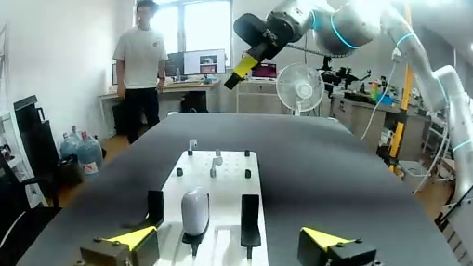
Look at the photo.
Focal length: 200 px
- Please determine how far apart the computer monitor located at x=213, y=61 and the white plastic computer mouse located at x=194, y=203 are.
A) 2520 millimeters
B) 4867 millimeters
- A
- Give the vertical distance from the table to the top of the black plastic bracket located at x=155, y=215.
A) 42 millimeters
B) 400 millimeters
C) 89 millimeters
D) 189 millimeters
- A
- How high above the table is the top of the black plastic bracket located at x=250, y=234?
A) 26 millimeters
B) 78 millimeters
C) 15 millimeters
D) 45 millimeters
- D
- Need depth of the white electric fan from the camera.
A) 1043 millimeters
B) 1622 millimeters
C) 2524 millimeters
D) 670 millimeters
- A
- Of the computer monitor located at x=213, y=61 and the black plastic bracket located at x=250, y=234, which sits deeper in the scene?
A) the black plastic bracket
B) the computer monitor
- B
